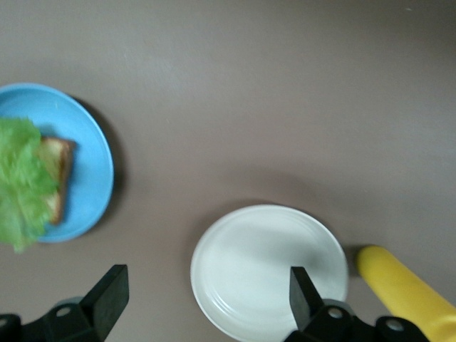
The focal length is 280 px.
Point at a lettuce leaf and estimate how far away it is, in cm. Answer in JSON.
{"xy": [29, 169], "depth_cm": 32.7}
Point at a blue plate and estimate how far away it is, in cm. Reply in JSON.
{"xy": [59, 117], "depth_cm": 34.9}
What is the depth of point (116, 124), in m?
0.354
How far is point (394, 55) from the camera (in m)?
0.319
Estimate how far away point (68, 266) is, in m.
0.396
